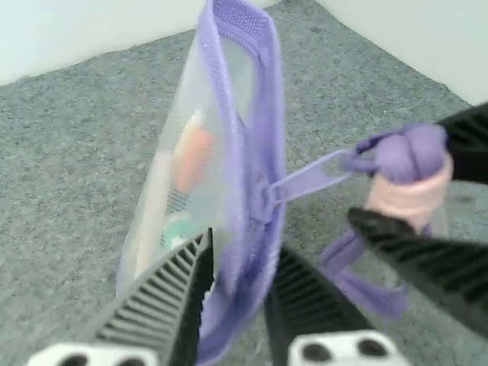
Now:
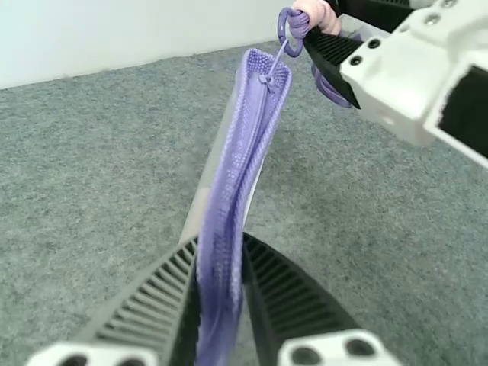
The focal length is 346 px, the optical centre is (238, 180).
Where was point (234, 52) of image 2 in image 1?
[181, 38]
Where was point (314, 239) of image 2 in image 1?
hidden
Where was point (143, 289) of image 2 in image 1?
on the gripper
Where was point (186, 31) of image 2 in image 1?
[120, 19]
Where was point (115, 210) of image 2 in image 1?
[42, 260]
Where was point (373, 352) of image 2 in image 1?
on the gripper
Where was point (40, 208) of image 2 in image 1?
out of view
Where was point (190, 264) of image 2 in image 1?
on the gripper
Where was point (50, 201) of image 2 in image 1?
out of view
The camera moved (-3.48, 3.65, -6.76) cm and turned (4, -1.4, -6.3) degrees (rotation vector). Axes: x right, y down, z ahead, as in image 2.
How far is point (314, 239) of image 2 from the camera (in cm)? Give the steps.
In image 1: hidden, so can't triangulate
Estimated depth ≈ 34.3 cm
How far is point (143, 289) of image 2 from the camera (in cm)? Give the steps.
In image 1: it moves with the camera, so can't triangulate
Estimated depth ≈ 9.8 cm
